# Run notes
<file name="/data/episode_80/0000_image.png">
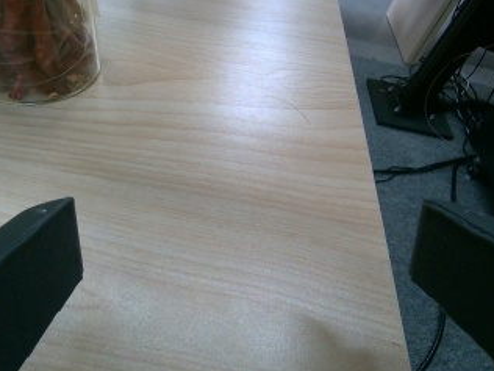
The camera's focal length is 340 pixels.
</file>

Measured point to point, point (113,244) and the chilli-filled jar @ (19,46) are 9.3 centimetres apart.
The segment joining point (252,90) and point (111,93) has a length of 7.6 centimetres.
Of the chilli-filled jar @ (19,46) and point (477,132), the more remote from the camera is point (477,132).
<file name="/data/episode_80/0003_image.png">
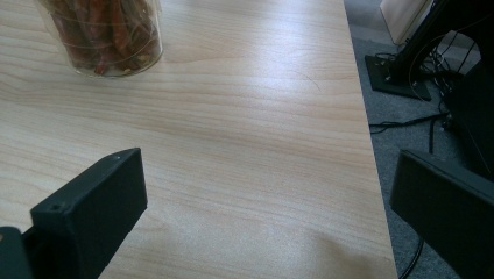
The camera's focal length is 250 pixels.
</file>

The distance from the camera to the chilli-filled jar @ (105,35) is 14.1 centimetres.
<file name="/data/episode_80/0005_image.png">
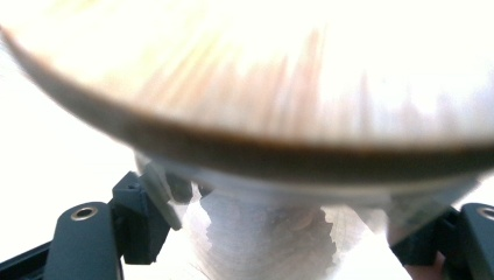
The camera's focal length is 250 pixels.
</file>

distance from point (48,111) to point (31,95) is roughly 3.3 centimetres
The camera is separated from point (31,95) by 25.4 centimetres.
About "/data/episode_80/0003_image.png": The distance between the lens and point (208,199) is 11.8 centimetres.
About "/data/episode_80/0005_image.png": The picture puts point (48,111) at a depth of 24.2 centimetres.
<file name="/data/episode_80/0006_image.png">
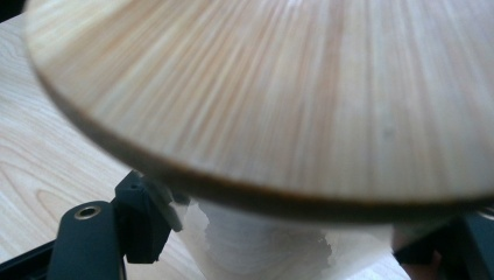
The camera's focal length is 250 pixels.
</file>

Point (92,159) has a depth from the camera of 20.1 centimetres.
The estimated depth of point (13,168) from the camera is 19.7 centimetres.
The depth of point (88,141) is 20.9 centimetres.
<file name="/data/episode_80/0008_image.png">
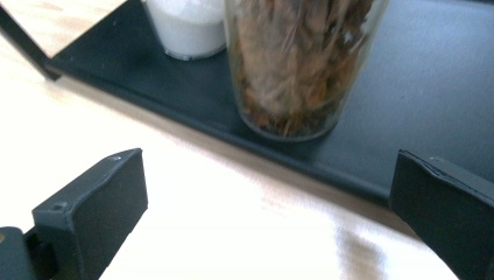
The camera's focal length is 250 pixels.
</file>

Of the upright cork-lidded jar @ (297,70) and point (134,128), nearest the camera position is the upright cork-lidded jar @ (297,70).
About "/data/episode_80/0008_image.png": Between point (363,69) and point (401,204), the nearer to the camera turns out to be point (401,204).
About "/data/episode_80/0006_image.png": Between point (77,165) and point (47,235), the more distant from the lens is point (77,165).
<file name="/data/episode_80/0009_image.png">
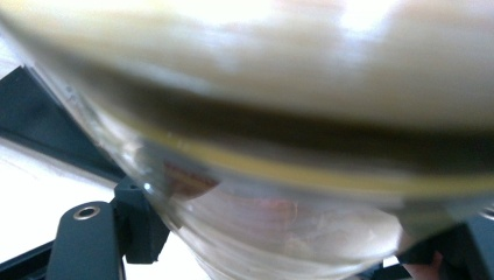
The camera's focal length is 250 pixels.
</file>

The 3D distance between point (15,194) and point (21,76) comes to 13.8 centimetres.
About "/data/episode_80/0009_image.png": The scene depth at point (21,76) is 26.7 centimetres.
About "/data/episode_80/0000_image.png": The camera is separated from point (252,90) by 19.2 centimetres.
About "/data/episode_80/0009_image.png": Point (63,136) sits 22.4 centimetres from the camera.
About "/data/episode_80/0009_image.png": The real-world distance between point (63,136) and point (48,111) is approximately 4.1 centimetres.
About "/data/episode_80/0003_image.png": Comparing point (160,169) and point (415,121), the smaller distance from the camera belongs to point (160,169).
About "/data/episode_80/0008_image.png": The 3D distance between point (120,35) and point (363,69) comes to 17.8 centimetres.
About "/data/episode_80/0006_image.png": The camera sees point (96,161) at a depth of 20.0 centimetres.
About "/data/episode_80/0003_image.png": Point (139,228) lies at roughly 10.6 centimetres from the camera.
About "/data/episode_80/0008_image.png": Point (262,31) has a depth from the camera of 9.1 centimetres.
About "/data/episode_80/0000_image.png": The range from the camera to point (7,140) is 13.6 centimetres.
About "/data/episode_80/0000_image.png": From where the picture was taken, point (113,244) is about 11.7 centimetres away.
